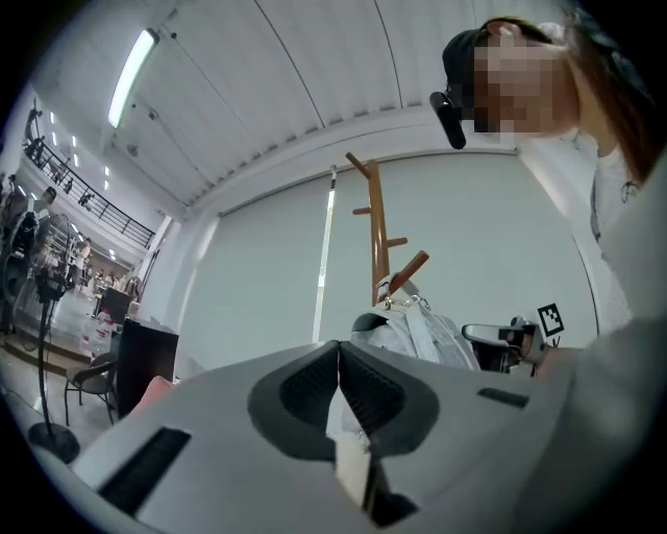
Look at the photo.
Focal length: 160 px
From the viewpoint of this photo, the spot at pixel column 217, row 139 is 118.5 centimeters away.
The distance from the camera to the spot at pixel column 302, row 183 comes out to 140.4 centimeters.
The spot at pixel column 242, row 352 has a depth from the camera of 83.5 centimeters.
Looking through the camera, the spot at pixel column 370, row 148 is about 111.6 centimeters away.
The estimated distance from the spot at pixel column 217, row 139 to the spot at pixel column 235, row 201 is 77.0 centimeters.
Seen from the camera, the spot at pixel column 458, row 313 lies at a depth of 55.2 centimeters.
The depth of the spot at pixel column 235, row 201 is 170.2 centimeters.
